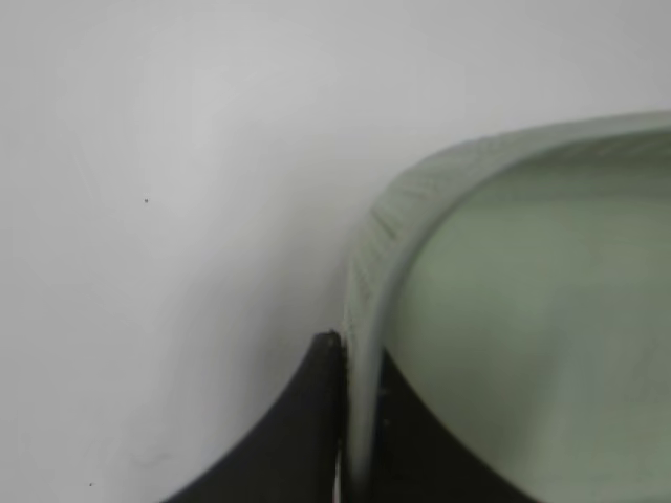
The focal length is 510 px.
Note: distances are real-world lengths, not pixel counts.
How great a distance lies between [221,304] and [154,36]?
125 millimetres

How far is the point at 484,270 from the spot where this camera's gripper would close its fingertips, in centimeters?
8.2

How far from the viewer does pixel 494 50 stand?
25.6 cm

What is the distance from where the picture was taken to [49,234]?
0.23 meters

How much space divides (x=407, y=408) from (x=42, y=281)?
20.6cm

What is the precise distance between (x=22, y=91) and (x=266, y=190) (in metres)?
0.11

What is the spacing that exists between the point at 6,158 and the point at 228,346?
12.8cm

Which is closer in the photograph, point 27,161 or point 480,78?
point 27,161

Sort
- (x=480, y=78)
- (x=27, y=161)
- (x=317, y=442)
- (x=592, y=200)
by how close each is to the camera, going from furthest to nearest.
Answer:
(x=480, y=78)
(x=27, y=161)
(x=592, y=200)
(x=317, y=442)

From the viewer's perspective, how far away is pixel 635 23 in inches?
10.52

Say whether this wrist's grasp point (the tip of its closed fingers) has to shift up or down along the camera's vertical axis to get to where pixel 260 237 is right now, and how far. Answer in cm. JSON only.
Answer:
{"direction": "up", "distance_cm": 3.4}

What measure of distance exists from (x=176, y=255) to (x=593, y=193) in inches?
6.97

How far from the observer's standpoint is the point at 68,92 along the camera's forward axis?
22.6 cm

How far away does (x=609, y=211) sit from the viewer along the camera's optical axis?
18.6cm

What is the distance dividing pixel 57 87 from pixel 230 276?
0.11 meters

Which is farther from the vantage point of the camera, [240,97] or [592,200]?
[240,97]

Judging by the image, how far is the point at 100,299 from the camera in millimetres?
238

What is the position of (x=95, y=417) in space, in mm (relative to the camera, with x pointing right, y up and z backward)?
(-112, -86, -244)

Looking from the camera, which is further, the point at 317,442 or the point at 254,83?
the point at 254,83

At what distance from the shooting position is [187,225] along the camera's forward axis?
24.0 centimetres

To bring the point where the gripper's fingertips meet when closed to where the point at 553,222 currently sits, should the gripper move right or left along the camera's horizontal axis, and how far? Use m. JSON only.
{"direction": "right", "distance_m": 0.074}

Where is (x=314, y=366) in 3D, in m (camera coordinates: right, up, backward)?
(-0.004, -0.025, -0.099)

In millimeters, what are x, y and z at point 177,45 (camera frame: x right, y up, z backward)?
(-70, 84, -231)

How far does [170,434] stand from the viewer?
0.25 metres

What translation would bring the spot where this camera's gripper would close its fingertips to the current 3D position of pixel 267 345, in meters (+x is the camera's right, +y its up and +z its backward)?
(-0.036, -0.019, -0.134)

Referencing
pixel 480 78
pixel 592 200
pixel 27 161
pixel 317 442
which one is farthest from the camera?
pixel 480 78

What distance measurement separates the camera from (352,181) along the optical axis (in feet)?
0.82
